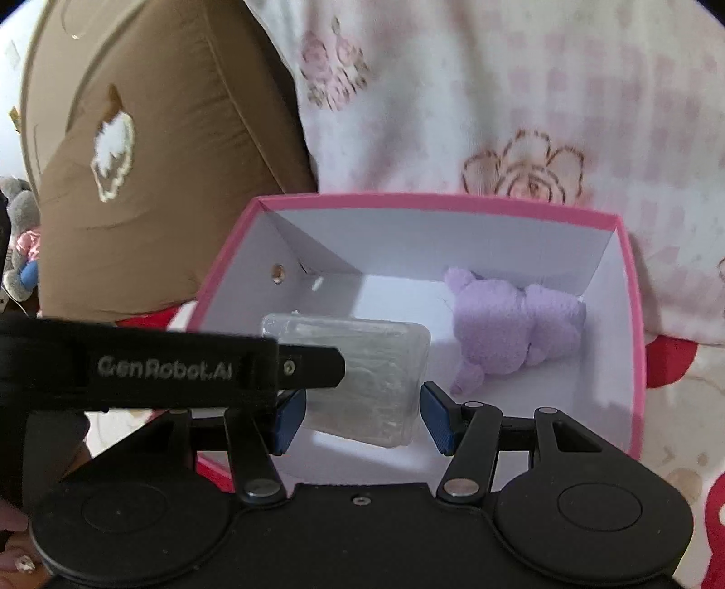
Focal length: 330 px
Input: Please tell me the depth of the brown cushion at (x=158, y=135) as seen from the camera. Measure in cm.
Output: 24.8 cm.
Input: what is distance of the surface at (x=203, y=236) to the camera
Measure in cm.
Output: 31.6 cm.
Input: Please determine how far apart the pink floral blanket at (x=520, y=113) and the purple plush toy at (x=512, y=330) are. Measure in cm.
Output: 15.4 cm.
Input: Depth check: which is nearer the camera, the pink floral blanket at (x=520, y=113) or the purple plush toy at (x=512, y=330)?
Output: The pink floral blanket.
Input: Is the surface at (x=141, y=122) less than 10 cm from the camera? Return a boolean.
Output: False
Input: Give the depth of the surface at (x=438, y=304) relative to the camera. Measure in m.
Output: 0.292 m.
